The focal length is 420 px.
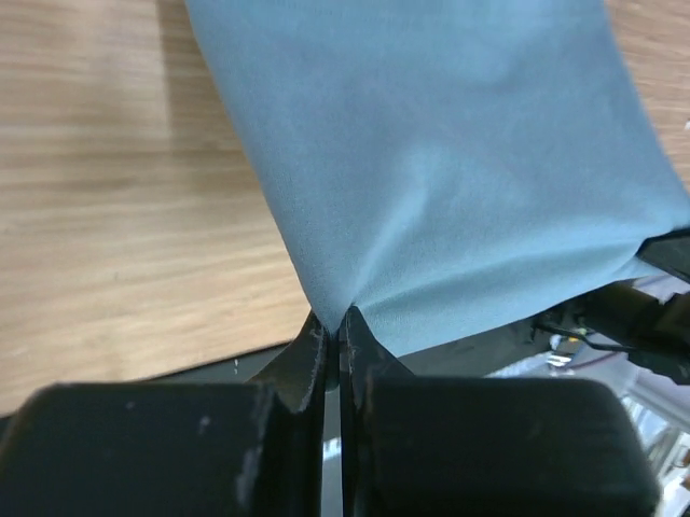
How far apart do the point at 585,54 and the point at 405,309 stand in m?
0.22

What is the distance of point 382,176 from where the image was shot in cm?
18.0

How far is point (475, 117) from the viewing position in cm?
22.1

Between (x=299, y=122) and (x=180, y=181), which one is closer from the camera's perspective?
(x=299, y=122)

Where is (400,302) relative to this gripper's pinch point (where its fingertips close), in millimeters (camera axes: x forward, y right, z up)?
(21, 25, 2)

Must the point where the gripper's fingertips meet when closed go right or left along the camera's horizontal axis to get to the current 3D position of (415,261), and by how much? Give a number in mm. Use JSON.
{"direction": "right", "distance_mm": 32}

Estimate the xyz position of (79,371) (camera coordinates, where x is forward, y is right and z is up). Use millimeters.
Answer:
(218, -139, -58)

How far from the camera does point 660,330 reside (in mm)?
399

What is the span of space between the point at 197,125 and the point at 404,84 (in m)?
0.10

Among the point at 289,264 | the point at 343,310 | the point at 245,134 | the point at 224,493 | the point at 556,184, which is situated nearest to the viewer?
the point at 224,493

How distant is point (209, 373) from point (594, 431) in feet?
0.85

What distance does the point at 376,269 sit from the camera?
161 millimetres

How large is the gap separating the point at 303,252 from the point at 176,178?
0.10m

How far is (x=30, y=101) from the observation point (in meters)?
0.17

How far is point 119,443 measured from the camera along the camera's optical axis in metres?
0.03

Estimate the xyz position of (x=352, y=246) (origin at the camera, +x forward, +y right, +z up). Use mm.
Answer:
(156, 2, 5)

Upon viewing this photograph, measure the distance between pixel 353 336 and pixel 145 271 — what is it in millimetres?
150

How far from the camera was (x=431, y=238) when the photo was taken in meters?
0.18

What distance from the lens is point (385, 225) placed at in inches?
6.69

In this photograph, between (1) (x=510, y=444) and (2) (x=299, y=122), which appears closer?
(1) (x=510, y=444)

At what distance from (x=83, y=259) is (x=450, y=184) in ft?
0.58

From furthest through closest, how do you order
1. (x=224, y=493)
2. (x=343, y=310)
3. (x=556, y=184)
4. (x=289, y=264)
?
(x=289, y=264) → (x=556, y=184) → (x=343, y=310) → (x=224, y=493)

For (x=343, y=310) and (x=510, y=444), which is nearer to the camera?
(x=510, y=444)

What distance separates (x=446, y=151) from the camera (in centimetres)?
20.0

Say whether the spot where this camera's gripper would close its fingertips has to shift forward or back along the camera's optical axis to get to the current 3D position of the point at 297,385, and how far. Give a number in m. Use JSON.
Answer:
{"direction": "back", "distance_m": 0.070}

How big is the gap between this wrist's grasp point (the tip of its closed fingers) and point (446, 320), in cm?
5.8

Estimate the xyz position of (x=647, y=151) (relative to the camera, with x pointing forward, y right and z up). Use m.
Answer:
(0.251, 0.181, 0.066)
